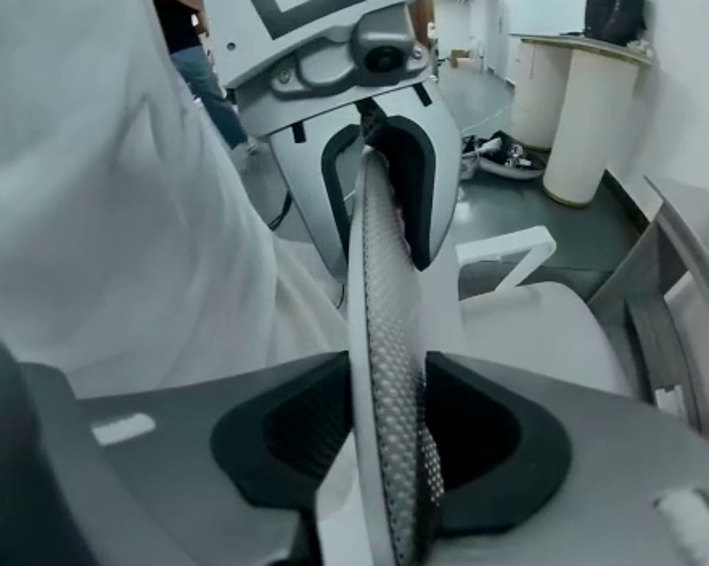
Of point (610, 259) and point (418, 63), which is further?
point (610, 259)

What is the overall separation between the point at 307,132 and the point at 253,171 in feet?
6.085

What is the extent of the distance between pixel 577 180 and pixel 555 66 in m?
0.784

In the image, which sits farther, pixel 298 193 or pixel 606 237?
pixel 606 237

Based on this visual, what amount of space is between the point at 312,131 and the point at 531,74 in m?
1.761

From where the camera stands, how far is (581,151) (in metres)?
0.670

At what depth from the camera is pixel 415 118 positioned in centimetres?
10.7

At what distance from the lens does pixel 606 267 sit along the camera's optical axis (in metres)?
0.658

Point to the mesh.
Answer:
(388,351)

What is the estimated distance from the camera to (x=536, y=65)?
2.680ft

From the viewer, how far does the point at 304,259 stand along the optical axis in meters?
1.139

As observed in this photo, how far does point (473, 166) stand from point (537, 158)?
1.319ft

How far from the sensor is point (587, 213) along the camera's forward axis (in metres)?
0.811

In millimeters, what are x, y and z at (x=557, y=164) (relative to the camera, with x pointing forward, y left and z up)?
(812, -950, 526)

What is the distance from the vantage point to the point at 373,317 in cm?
9.5

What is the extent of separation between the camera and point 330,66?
3.28 inches

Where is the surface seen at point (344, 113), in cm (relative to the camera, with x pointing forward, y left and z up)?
(10.3, 0.7, 8.4)

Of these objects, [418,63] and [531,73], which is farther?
[531,73]
